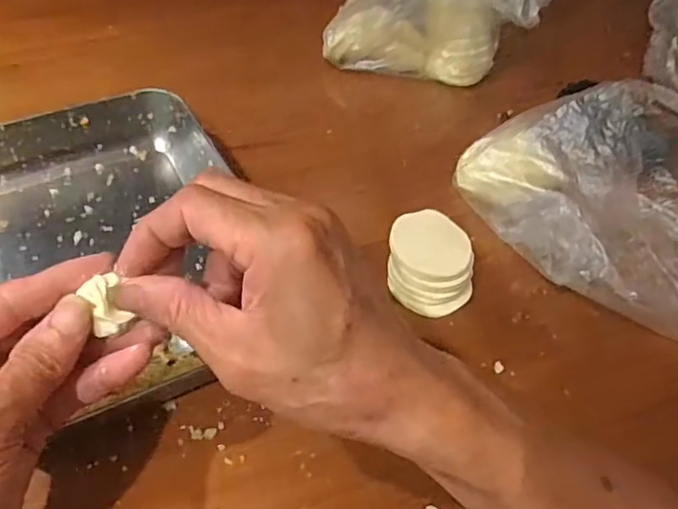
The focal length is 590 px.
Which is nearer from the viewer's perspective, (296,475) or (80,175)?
(296,475)

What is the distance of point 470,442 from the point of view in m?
0.233

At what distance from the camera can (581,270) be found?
40.6 cm

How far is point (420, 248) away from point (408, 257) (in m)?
0.011

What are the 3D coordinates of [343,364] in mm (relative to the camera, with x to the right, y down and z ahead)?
(1, 41, 220)

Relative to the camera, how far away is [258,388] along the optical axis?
223 mm

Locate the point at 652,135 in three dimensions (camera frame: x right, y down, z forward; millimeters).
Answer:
(250, -95, 484)

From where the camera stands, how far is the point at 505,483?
0.773 feet

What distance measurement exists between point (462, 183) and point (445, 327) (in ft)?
0.450

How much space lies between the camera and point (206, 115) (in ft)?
1.700

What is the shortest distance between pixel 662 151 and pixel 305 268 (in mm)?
386

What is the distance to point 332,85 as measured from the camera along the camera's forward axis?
0.575m

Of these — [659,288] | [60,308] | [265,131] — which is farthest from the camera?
[265,131]

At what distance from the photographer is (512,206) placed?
0.456 meters

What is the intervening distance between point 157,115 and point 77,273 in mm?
251

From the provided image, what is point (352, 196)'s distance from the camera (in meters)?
0.475

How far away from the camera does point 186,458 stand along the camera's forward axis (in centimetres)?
32.5

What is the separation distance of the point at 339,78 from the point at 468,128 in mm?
141

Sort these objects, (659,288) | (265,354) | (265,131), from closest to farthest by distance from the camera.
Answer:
(265,354), (659,288), (265,131)

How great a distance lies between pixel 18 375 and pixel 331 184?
0.304 m

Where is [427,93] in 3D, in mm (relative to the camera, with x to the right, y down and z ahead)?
(90, -165, 607)

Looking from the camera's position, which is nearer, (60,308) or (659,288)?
(60,308)

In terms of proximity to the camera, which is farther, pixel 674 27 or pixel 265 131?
pixel 674 27
